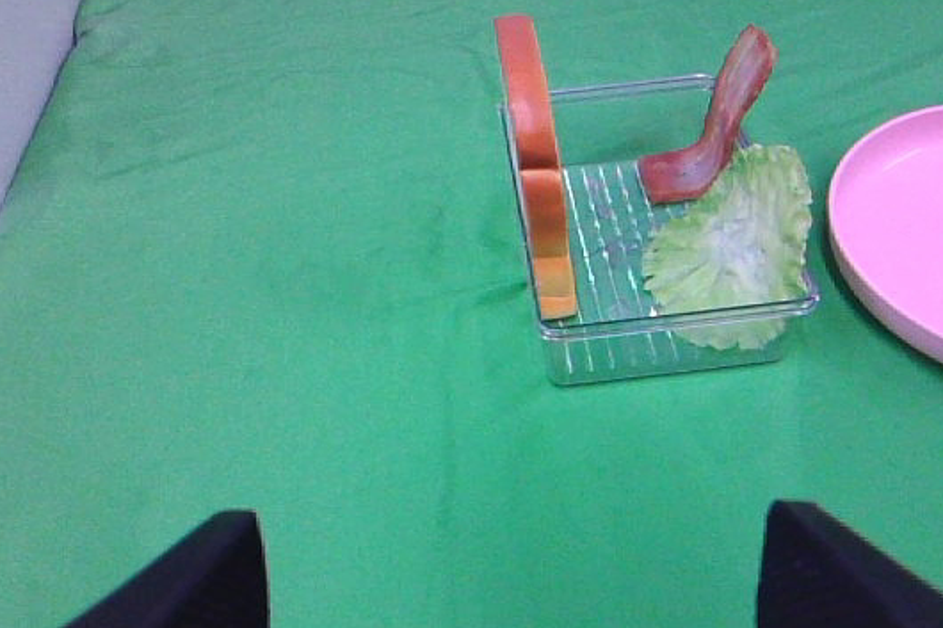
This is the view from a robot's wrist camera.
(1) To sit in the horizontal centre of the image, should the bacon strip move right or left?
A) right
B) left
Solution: B
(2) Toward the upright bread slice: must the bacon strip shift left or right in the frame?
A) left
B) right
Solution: A
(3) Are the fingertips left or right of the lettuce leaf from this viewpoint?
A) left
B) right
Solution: A
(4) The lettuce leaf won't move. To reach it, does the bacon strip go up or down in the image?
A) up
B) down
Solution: B
